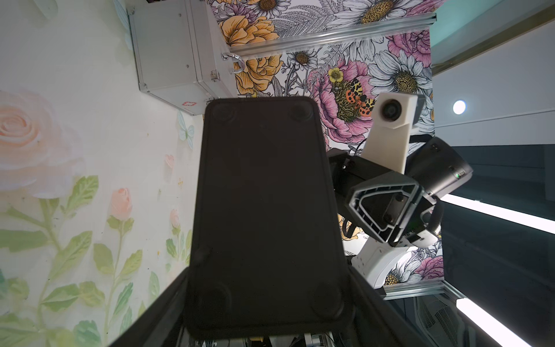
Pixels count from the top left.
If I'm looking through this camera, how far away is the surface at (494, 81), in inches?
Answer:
60.5in
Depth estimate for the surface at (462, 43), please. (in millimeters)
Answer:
1517mm
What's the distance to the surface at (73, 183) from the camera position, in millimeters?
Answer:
243mm
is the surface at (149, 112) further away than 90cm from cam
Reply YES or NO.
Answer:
NO
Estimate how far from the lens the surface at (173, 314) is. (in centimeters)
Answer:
6.8cm
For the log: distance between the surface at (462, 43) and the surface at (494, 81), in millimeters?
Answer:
380mm
